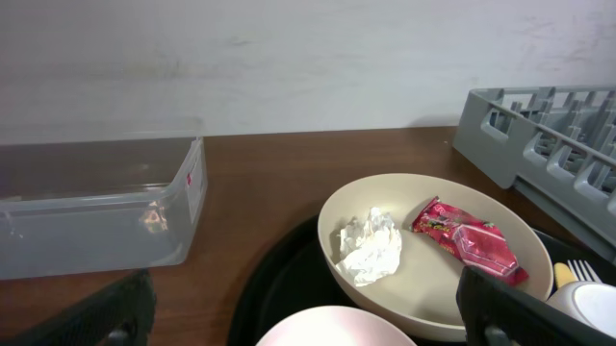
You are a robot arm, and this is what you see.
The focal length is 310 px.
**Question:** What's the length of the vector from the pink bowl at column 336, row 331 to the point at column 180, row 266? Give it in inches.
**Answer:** 7

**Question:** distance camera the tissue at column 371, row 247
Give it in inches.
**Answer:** 11

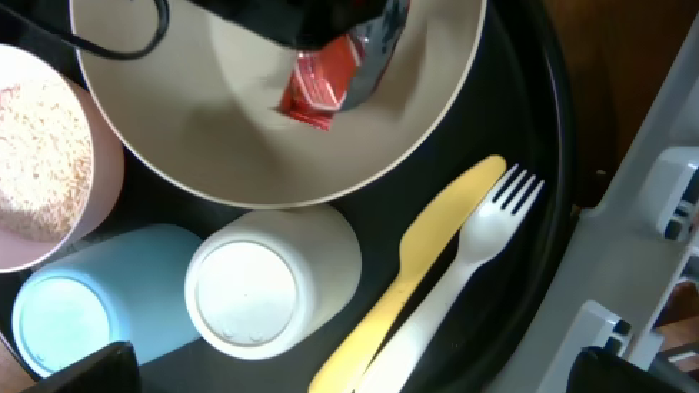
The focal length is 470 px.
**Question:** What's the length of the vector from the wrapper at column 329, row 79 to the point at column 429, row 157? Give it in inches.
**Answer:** 3

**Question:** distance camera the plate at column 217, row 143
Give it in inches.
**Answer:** 10

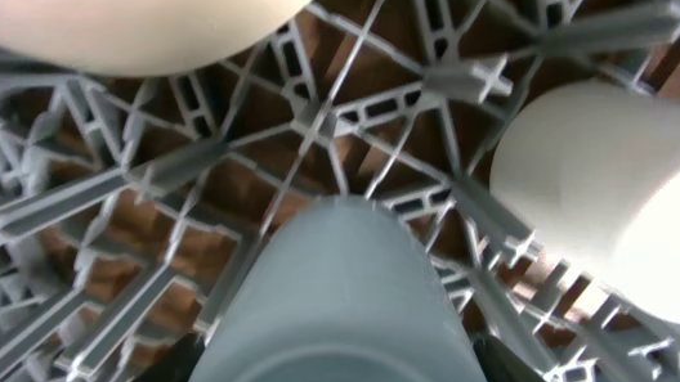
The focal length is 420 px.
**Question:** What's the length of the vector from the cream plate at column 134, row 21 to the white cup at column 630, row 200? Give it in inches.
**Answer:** 6

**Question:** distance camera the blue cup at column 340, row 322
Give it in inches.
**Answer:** 3

